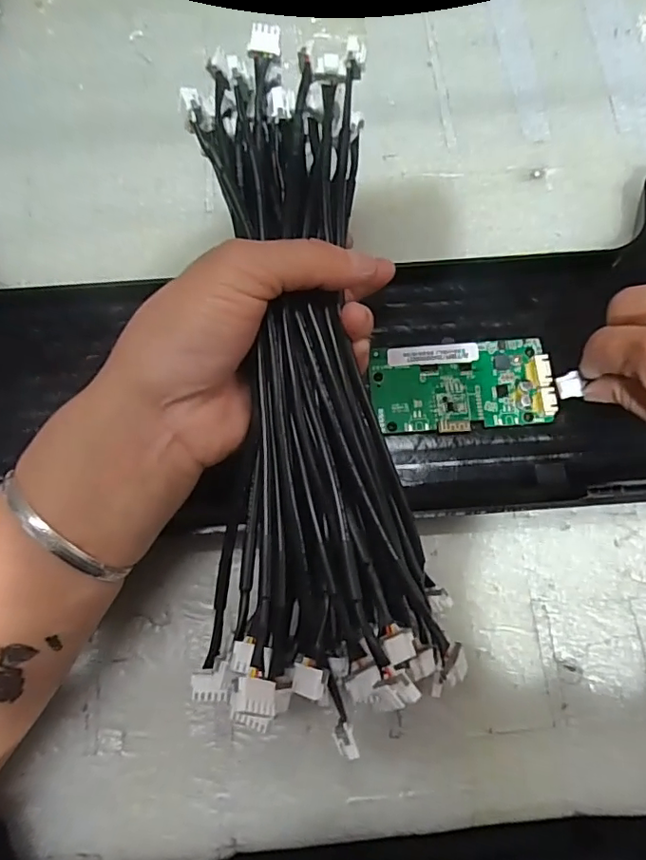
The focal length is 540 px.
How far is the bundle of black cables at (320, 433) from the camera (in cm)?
20.9
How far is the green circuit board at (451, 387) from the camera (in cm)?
28.6
